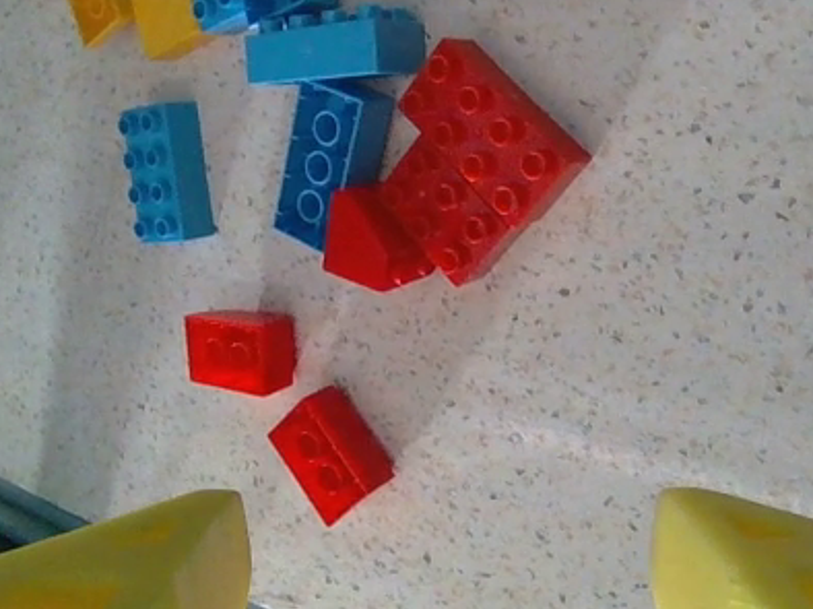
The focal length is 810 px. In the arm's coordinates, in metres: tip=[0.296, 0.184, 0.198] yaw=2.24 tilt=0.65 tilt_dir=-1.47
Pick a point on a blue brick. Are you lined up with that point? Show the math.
Blue brick: at (159, 133)
Where the gripper would land if lowered vertically: (771, 272)
Gap right in the picture ≈ -0.259 m
Gap up in the picture ≈ 0.044 m
Picture right, in the arm's axes = (cos(yaw), sin(yaw)) = (cos(2.24), sin(2.24)) = (-0.620, 0.784)
Picture up, in the arm's axes = (-sin(yaw), cos(yaw)) = (-0.784, -0.620)
Move = gap right · picture right + gap up · picture up = -0.259 · (-0.620, 0.784) + 0.044 · (-0.784, -0.620) = (0.126, -0.230) m
Target = tip + move = (0.296, 0.184) + (0.126, -0.230) = (0.422, -0.046) m
Length of the move = √(0.126² + (-0.230)²) = 0.262 m
Lined up (within 0.02 m)? 0.262 ≥ 0.02, so no
